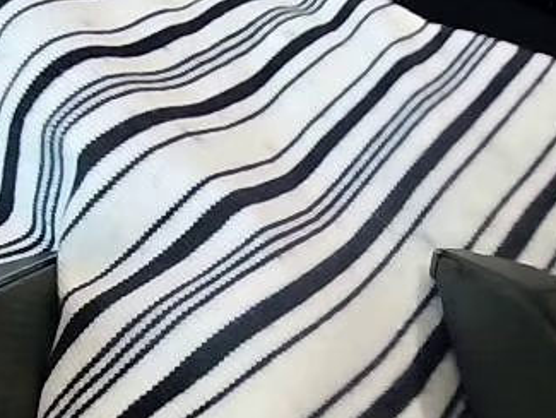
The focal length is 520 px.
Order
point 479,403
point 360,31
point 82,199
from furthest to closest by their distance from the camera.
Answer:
point 360,31 → point 82,199 → point 479,403

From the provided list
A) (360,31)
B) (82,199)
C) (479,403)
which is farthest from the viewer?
(360,31)

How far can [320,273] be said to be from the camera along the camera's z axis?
0.097 m

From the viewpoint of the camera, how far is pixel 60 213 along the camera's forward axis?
103mm

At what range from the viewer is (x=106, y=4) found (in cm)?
13.4

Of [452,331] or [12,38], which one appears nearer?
[452,331]

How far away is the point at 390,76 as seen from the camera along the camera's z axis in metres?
0.127

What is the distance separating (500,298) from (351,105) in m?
0.064

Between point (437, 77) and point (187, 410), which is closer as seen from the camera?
point (187, 410)

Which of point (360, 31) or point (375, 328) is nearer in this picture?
point (375, 328)

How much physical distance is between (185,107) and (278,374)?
0.064 meters

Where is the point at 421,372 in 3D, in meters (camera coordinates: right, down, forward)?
(0.025, 0.028, 0.089)

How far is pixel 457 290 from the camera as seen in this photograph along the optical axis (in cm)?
8.3

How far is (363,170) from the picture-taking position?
0.113 m

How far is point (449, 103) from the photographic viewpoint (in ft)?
0.400

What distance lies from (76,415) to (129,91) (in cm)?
6.8

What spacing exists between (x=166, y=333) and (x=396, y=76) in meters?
0.081

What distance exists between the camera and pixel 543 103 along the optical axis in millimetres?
119

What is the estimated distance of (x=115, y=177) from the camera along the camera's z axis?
0.104m

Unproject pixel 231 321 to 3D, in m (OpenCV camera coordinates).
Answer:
(-0.008, 0.020, 0.090)

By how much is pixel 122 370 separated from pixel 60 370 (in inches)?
0.45

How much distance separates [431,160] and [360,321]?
0.136 feet

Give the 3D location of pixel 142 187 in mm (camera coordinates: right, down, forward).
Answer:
(-27, -4, 102)
